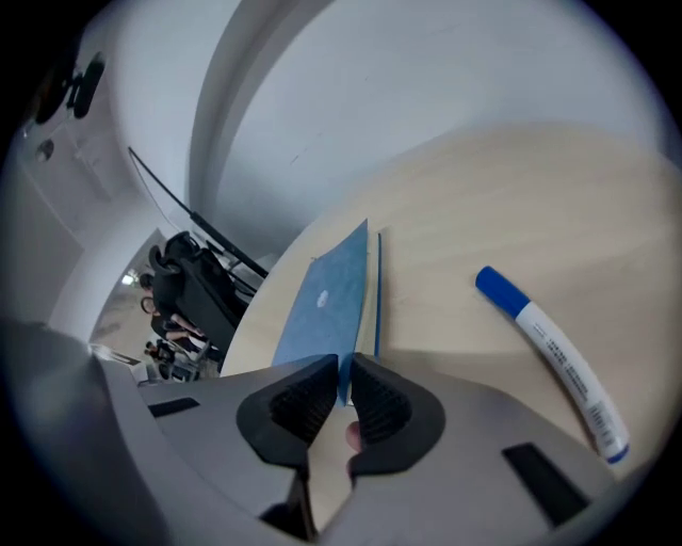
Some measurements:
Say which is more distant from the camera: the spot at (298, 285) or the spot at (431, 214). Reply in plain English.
Comparing the spot at (298, 285) with the spot at (431, 214), the object at greater depth is the spot at (298, 285).
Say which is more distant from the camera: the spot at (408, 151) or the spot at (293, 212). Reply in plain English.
Comparing the spot at (408, 151) with the spot at (293, 212), the object at greater depth is the spot at (293, 212).
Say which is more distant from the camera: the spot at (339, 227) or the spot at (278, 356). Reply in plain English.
Comparing the spot at (339, 227) with the spot at (278, 356), the object at greater depth is the spot at (339, 227).
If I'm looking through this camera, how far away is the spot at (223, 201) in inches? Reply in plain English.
The distance from the camera to the spot at (223, 201) comes out to 43.9 inches.
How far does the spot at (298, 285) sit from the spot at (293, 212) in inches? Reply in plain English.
Measured point to point, the spot at (293, 212) and the spot at (298, 285) are 32.6 inches apart.
